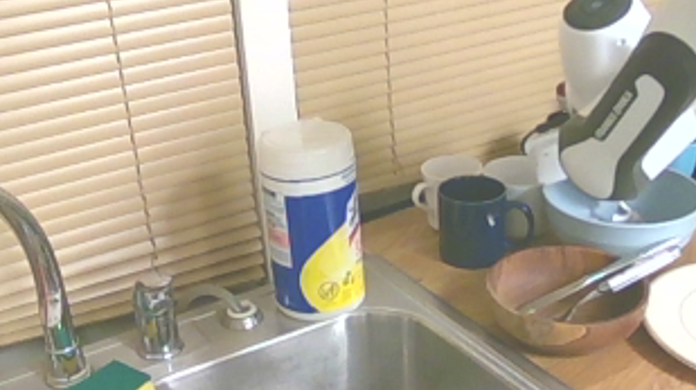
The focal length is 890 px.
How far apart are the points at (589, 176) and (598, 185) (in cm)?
1.2
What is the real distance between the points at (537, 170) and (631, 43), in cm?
22.6
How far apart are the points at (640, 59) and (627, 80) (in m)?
0.028
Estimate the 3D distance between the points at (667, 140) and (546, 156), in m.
0.205
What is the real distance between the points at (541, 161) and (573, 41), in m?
0.184
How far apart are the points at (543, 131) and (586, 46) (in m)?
0.154
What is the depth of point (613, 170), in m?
0.814
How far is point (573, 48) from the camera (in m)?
0.883
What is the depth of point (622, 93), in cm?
74.0
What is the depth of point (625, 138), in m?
0.776
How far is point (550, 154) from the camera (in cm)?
101.5
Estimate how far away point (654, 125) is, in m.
0.735
